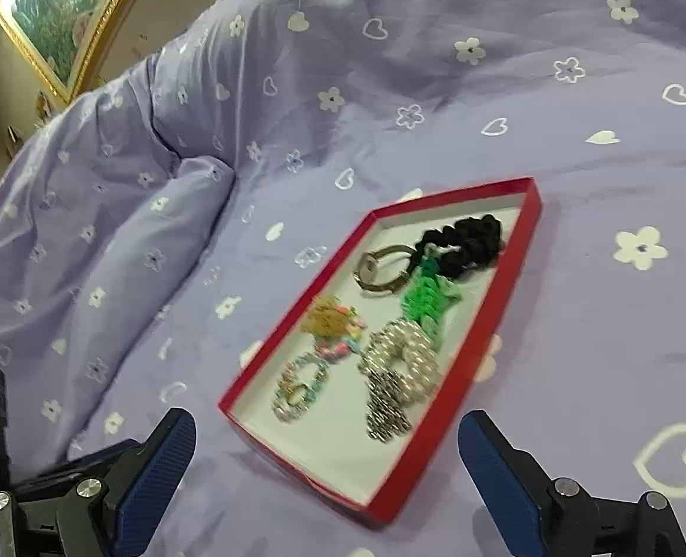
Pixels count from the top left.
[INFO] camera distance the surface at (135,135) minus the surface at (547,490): 75.2 centimeters
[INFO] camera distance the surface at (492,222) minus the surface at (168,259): -39.5 centimeters
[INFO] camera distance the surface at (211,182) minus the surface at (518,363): 56.5 centimeters
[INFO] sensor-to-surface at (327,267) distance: 39.5 centimeters
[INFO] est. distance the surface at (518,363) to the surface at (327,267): 24.4 centimeters
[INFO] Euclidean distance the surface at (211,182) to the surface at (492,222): 65.7 centimeters
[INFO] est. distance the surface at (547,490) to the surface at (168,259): 73.2 centimeters
